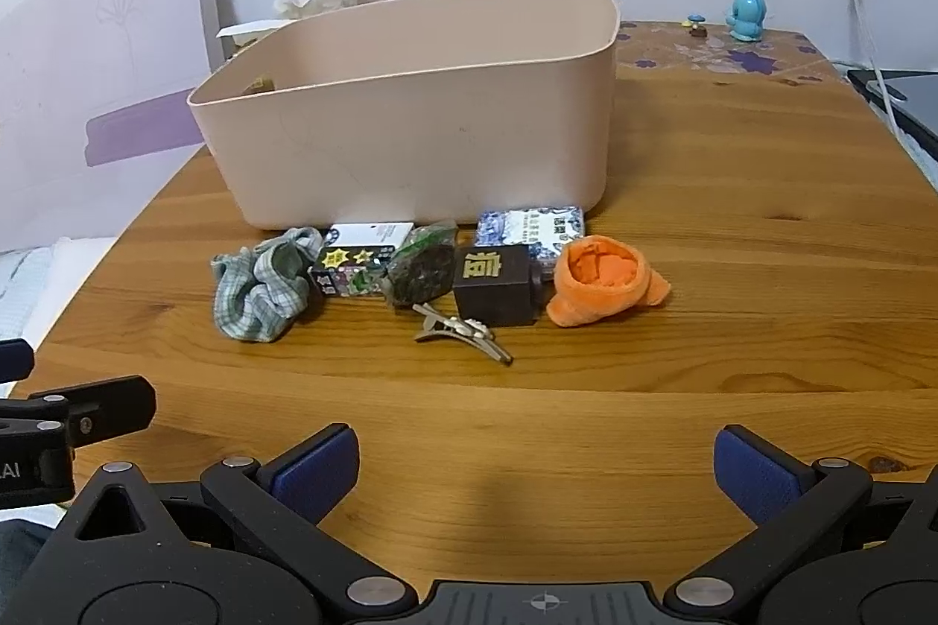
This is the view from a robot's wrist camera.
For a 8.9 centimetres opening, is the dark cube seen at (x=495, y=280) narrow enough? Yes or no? yes
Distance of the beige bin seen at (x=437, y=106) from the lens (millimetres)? I'd say 276 millimetres.
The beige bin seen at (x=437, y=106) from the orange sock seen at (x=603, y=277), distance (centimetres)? About 12.6 centimetres.
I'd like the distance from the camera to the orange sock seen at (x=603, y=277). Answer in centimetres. Roughly 29.1 centimetres.
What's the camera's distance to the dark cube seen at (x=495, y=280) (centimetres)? Depth: 26.9 centimetres.
